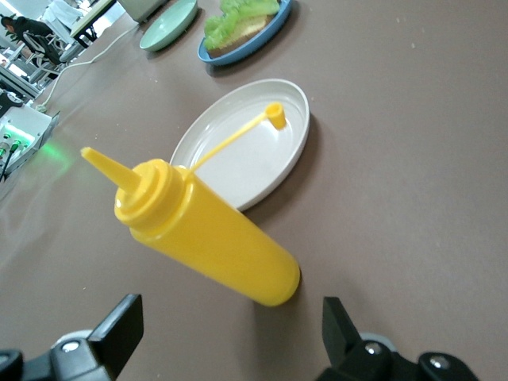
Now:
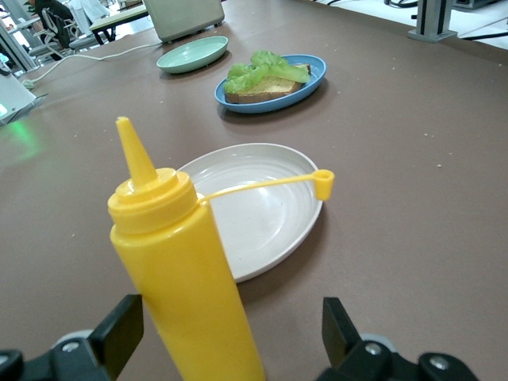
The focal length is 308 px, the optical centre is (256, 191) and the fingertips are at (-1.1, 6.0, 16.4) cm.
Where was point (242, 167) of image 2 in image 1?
[239, 111]
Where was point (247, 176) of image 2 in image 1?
[246, 117]
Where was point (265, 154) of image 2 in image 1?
[254, 93]
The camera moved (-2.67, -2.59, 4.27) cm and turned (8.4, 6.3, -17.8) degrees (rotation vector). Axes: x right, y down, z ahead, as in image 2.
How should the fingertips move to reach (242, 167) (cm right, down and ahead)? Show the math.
Match in image 1: (239, 111)
Lens distortion: small
Corrected for the turn = (239, 111) rotated by (-8.4, -6.3, 17.8) degrees = (224, 150)
Shift in x = 224 − 242 = -18 px
Pixels from centre = 224 − 256 = -32 px
Depth = (focal length × move right − pixels from centre × move ahead) / shift = (308 × (-2.67) − (-32) × 4.27) / (-18) = (-822.36 − (-136.64)) / (-18) = -685.72 / (-18) = 38.1 cm
Right of the camera = (x − centre x) × depth / focal length = (242 − 256) × 38.1 / 308 = -1.7 cm
Down from the camera = (y − centre y) × depth / focal length = (167 − 191) × 38.1 / 308 = -3.0 cm
From the fingertips = (right, down, depth) − fingertips = (-1.7, -3.0, 38.1) − (-1.1, 6.0, 16.4) = (-0.6, -9.0, 21.7) cm
Would closing now pinch that exact spot? no
